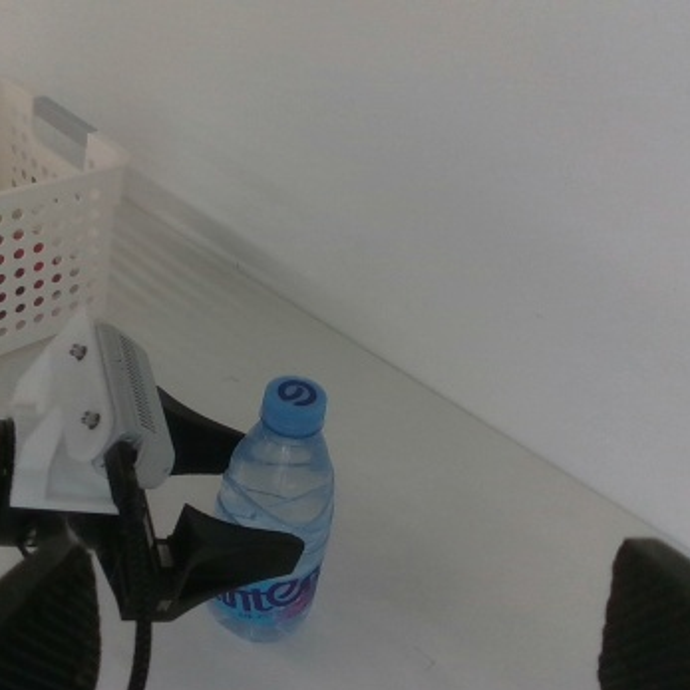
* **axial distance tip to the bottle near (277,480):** 28.9 centimeters
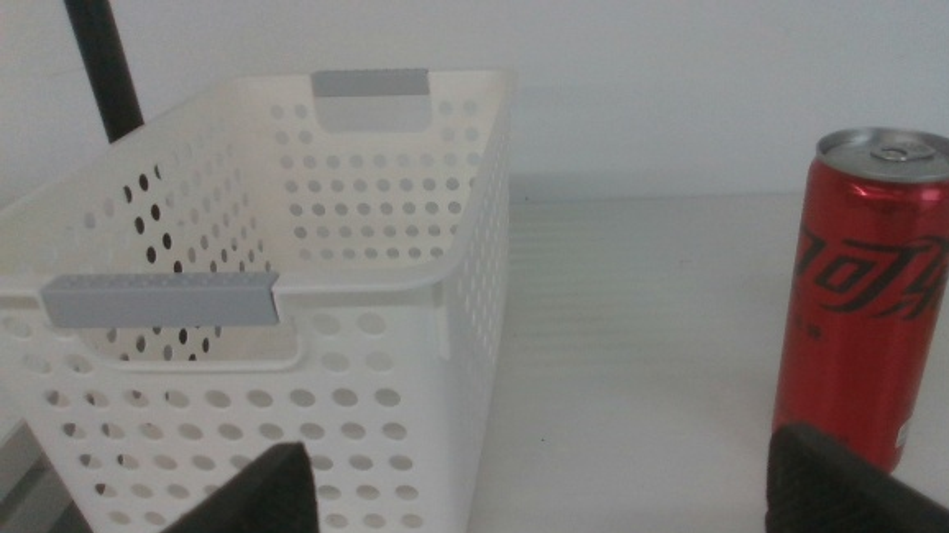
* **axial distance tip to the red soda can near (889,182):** 16.1 centimeters
